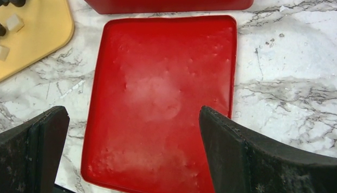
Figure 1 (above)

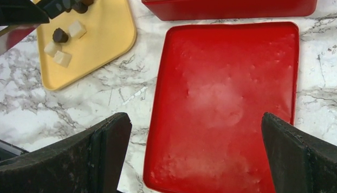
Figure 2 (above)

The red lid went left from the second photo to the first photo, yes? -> yes
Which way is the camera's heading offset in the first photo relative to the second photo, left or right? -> right
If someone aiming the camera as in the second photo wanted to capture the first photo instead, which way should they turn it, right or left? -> right
